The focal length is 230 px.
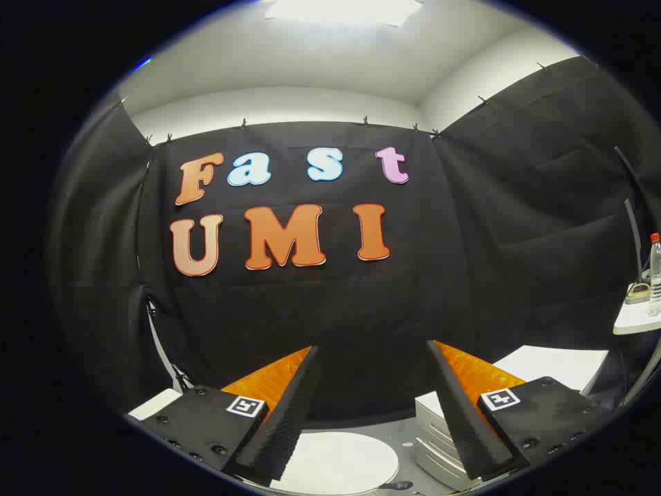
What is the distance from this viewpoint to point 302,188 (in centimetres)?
122.1

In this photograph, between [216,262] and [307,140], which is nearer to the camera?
[216,262]

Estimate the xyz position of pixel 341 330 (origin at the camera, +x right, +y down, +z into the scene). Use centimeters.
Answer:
(4.5, 47.5, 107.2)

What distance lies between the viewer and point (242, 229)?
1.119m

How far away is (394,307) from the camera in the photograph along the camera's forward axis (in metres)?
1.118

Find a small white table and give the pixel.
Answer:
(647,320)

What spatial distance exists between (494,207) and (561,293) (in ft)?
2.251

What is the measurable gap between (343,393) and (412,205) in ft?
4.409

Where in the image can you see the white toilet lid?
(337, 463)

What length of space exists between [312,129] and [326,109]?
4.146ft

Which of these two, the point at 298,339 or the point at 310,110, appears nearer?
the point at 298,339

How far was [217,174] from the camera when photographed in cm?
119.3

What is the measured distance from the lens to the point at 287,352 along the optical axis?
103.8cm

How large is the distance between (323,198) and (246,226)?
0.452 metres

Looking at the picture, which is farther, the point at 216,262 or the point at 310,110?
the point at 310,110

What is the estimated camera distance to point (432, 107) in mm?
2243

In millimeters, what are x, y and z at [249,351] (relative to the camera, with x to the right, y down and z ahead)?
(-457, 613, 1032)

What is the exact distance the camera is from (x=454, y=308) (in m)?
1.128

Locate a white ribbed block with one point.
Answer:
[437,441]

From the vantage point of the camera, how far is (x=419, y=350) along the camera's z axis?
107.2 centimetres

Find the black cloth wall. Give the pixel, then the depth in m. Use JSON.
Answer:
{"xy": [310, 317], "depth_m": 1.072}
